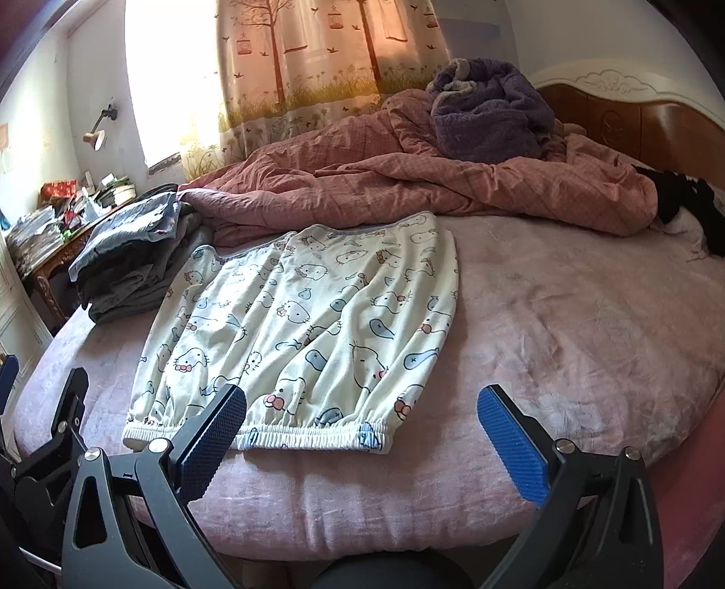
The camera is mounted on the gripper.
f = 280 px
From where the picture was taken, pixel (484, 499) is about 13cm away.
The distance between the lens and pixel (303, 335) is 27cm.
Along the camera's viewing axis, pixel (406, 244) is 39cm out.
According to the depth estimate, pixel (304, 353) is 24cm from the camera.
